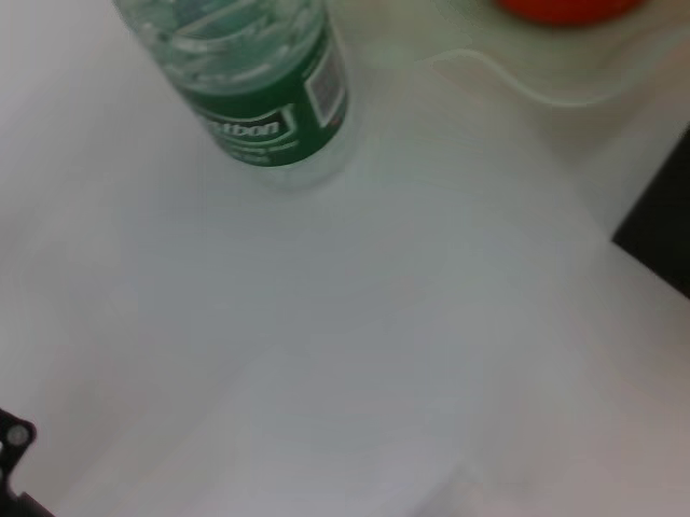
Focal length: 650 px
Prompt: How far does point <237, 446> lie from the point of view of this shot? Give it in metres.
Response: about 0.248 metres

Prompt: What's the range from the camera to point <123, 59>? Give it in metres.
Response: about 0.310 metres

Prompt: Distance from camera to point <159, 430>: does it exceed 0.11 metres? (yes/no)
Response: yes

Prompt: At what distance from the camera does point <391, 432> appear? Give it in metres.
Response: about 0.242 metres

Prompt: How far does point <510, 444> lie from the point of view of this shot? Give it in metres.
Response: about 0.235 metres

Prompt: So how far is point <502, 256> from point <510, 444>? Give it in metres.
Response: about 0.071 metres

